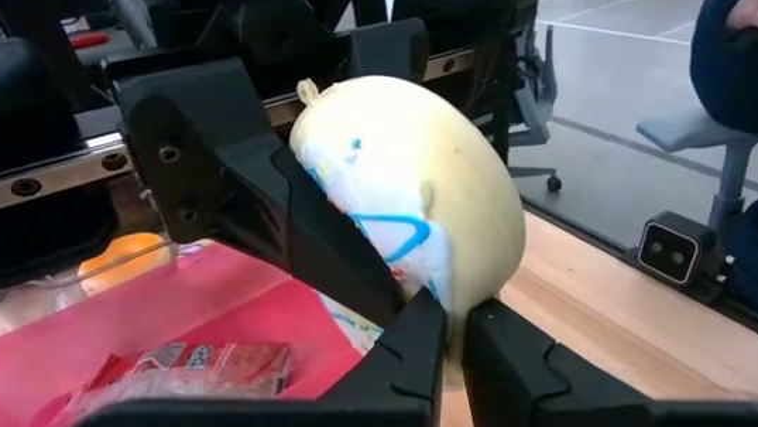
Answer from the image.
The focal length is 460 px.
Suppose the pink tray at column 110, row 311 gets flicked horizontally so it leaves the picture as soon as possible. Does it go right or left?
left
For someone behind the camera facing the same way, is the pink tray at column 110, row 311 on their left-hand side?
yes
